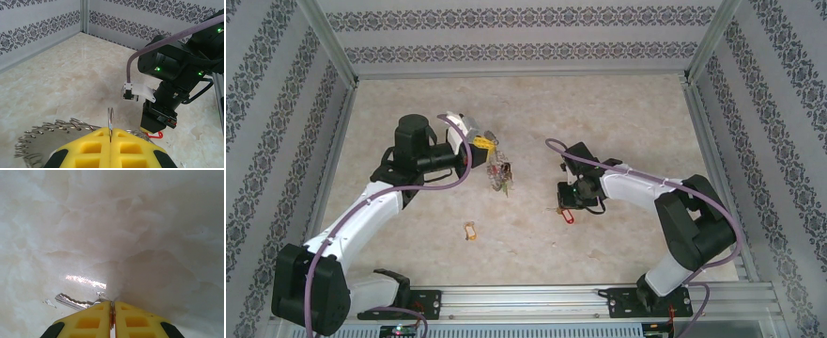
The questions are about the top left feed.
[request] Hey, which is nearer the camera, the spot at [10, 41] or the spot at [35, 42]?
[reply] spot at [10, 41]
[request] Find the depth of the spot at [184, 54]. Measure in cm. Digits only.
[reply] 22.0
[request] does the spot at [188, 112] sit closer to the lens than the spot at [216, 67] does
(Y/N)
[reply] N
[request] Depth estimate for the spot at [10, 109], please. Measure in cm. Digits only.
[reply] 36.5
